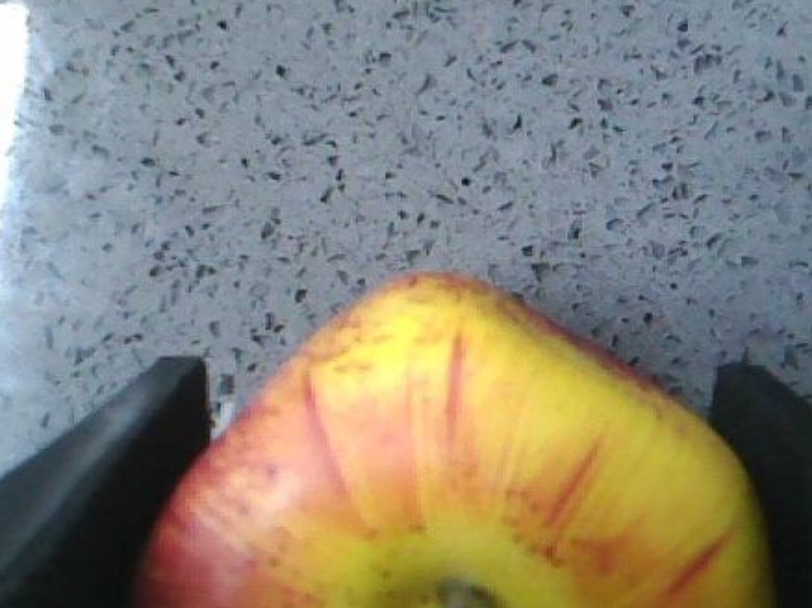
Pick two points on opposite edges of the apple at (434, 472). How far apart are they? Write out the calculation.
Actual size ≈ 5.5 cm
Endpoints: (190, 472), (742, 472)
Apparent size = 742 - 190 = 552 px
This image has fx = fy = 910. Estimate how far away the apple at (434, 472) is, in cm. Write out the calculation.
Distance = focal length * actual size / apparent size = 910 * 5.5 / 552 = 9.1 cm
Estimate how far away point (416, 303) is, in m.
0.094
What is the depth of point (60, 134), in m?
0.156
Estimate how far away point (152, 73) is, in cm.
15.8
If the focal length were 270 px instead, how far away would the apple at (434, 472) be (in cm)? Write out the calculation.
Distance = focal length * actual size / apparent size = 270 * 5.5 / 552 = 2.7 cm
